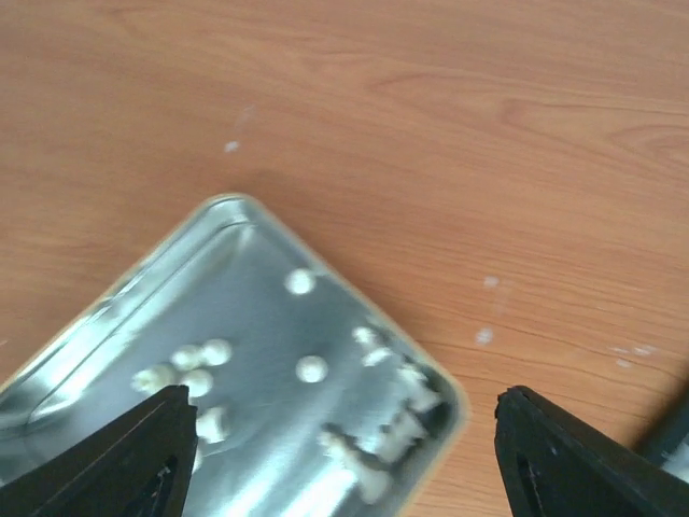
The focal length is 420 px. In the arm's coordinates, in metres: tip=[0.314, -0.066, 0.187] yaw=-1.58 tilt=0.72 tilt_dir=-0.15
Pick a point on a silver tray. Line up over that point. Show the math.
Silver tray: pixel (211, 282)
Spot straight below the gripper: (313, 394)
Error right in the picture ≈ -0.067 m
Error up in the picture ≈ 0.068 m
Picture right, in the arm's axes = (cos(yaw), sin(yaw)) = (cos(-1.58), sin(-1.58)) = (-0.009, -1.000)
Picture up, in the arm's axes = (-sin(yaw), cos(yaw)) = (1.000, -0.009)
Move = error right × picture right + error up × picture up = -0.067 × (-0.009, -1.000) + 0.068 × (1.000, -0.009) = (0.069, 0.066) m
Goal = tip + move = (0.314, -0.066) + (0.069, 0.066) = (0.383, 0.000) m
Distance to move = √(0.069² + 0.066²) = 0.095 m
Lined up already (within 0.02 m)? 0.095 ≥ 0.02, so no
